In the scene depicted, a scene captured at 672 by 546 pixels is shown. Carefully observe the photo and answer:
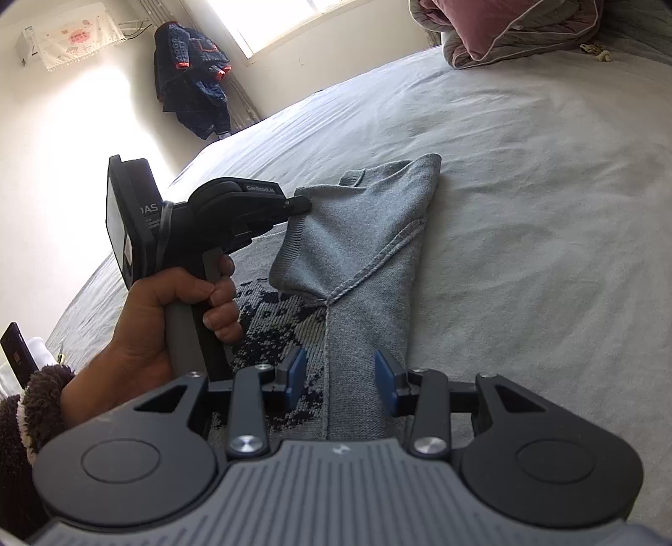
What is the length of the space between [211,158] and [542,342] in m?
1.478

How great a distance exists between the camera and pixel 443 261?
0.692ft

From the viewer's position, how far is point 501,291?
0.173 metres

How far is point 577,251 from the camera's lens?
0.161 m

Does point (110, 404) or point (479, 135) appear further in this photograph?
point (479, 135)

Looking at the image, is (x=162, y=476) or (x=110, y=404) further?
(x=110, y=404)

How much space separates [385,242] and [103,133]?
2383 mm

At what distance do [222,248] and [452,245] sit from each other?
17.6 centimetres

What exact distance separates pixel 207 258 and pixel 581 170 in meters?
0.321

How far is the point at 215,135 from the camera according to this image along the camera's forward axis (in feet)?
7.273

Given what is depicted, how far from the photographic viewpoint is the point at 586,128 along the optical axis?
0.739 feet

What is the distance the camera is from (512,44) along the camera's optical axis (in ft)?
1.601

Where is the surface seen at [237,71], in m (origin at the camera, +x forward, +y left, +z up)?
(2.151, 0.870, 1.782)

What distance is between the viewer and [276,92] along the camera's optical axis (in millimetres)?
2257

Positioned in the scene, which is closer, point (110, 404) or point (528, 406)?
point (528, 406)

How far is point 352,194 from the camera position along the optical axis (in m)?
0.325

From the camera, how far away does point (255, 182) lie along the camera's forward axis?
8.65 inches

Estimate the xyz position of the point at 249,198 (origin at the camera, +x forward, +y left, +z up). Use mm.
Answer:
(211, 63, 58)

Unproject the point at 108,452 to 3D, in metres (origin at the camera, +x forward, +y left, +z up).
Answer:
(0.044, 0.048, -0.036)

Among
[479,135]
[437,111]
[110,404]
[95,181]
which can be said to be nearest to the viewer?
[110,404]

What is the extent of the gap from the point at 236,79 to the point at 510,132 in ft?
8.832

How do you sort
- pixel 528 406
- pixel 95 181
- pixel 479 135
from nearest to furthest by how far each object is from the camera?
pixel 528 406
pixel 479 135
pixel 95 181

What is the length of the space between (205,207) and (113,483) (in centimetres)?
18.1
